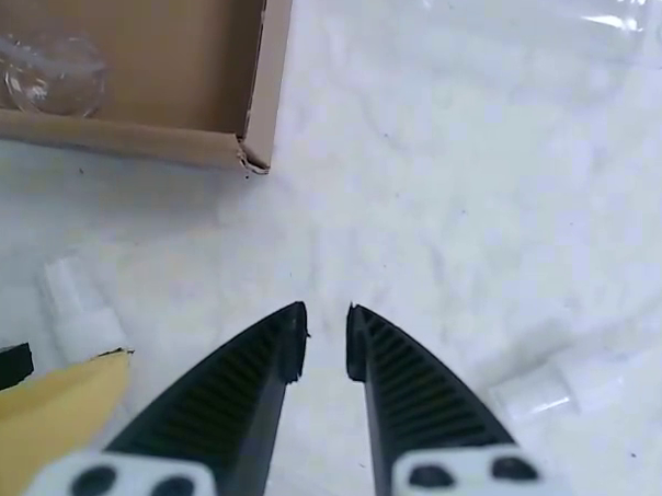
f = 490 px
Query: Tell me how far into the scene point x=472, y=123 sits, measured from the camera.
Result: The camera is 7.4in from point x=472, y=123.
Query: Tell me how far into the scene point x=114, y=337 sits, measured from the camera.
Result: The camera is 7.7in from point x=114, y=337.
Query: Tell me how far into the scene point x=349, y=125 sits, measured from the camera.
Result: The camera is 7.5in from point x=349, y=125.
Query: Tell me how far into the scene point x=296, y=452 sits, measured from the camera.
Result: The camera is 7.7in from point x=296, y=452.
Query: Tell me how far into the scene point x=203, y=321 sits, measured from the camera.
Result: The camera is 7.7in from point x=203, y=321.
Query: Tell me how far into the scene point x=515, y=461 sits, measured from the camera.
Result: The camera is 3.1in from point x=515, y=461.
